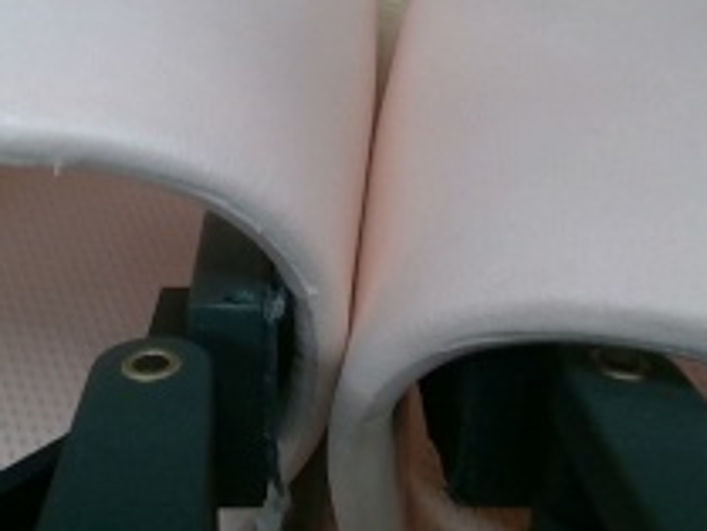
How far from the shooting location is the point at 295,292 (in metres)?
0.084

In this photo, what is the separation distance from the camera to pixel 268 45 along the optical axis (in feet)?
0.294

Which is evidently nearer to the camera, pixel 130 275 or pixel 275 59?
pixel 275 59

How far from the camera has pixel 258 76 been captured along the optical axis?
0.282 ft

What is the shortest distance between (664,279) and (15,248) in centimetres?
12.2

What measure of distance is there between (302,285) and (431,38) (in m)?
0.048

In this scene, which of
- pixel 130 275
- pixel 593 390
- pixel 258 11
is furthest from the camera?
pixel 130 275

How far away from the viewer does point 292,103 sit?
88 millimetres

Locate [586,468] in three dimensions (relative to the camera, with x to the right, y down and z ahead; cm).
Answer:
(1.9, 1.7, 6.5)

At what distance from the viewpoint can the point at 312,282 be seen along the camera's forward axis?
0.273 ft

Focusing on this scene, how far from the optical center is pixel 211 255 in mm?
84

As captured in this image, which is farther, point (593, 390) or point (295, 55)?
point (295, 55)

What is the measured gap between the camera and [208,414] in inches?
2.53

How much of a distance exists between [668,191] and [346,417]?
4.2 centimetres

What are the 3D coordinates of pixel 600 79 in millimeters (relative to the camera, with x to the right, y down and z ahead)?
(29, -22, 88)

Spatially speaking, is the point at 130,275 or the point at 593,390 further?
the point at 130,275

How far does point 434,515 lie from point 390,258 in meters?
0.037

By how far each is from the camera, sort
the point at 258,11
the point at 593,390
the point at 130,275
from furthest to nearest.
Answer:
the point at 130,275 → the point at 258,11 → the point at 593,390

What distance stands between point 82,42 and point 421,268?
4.5 centimetres

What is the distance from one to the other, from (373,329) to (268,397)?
0.045 feet

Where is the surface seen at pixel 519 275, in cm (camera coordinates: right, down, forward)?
(1.6, 0.1, 7.5)

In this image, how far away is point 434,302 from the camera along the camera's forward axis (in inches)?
3.06

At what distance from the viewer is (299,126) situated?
0.287 feet
